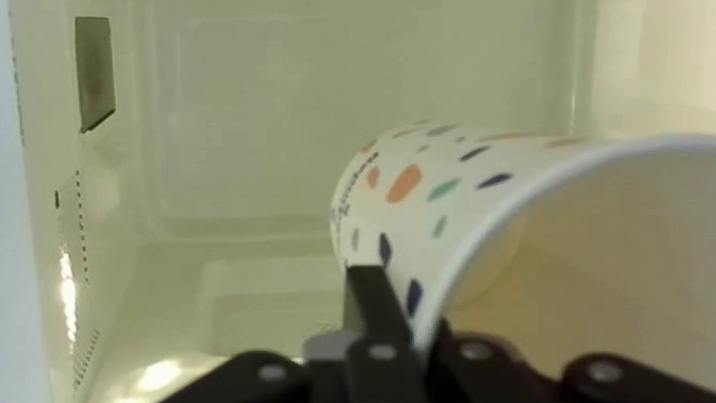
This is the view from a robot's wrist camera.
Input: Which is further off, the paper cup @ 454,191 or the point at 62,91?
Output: The point at 62,91
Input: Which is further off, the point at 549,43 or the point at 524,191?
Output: The point at 549,43
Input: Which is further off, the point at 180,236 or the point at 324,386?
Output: The point at 180,236
